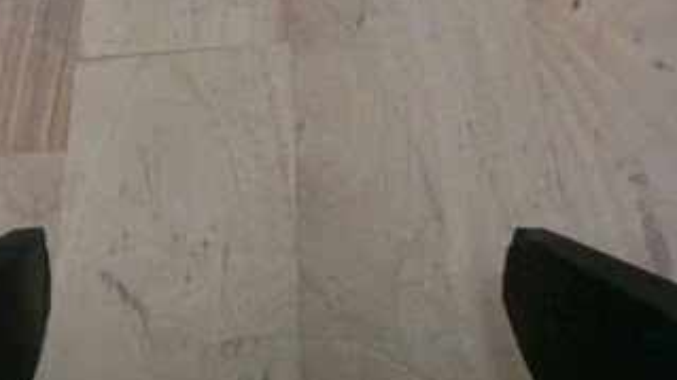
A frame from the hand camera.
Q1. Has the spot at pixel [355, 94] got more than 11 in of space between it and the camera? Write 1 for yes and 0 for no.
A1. 0

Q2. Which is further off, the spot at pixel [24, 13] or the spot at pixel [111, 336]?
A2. The spot at pixel [24, 13], it's more distant.

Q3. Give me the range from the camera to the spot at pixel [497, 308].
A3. Looks like 4.8 in.

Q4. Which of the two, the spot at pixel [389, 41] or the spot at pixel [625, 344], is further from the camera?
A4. I'd go with the spot at pixel [389, 41].

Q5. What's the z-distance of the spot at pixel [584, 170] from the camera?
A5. Looks like 5.1 in.

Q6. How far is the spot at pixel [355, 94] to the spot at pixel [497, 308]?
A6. About 1.8 in, straight-line.

